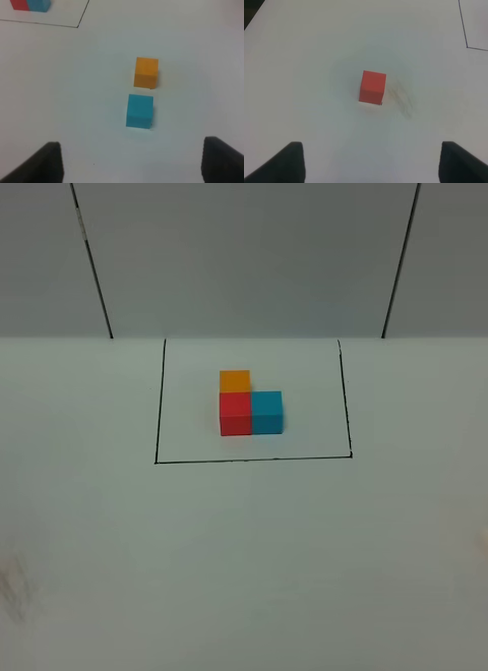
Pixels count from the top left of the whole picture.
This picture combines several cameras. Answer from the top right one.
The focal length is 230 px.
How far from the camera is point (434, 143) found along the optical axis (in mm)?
368

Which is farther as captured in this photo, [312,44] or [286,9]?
[286,9]

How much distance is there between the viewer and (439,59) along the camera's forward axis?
468 millimetres

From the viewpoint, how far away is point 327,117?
0.380m

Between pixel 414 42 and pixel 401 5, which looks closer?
pixel 414 42

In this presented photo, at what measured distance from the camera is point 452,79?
441mm

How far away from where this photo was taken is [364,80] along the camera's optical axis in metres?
0.366

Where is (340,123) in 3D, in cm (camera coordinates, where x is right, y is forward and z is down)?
(-4.1, 37.6, 5.4)

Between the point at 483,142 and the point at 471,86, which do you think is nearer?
the point at 483,142

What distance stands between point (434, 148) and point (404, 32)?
0.261 metres

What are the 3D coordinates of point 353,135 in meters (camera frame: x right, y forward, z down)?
(-0.019, 0.366, 0.072)

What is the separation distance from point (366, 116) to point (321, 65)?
0.441 feet

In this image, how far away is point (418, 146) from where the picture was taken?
36.2 centimetres

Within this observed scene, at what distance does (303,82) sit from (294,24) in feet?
0.511

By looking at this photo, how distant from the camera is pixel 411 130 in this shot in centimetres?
37.6

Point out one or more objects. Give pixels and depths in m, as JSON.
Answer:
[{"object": "red cube", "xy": [372, 87], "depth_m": 0.361}]

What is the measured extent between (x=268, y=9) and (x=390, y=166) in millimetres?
425

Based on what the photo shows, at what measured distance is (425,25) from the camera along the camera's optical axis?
523mm
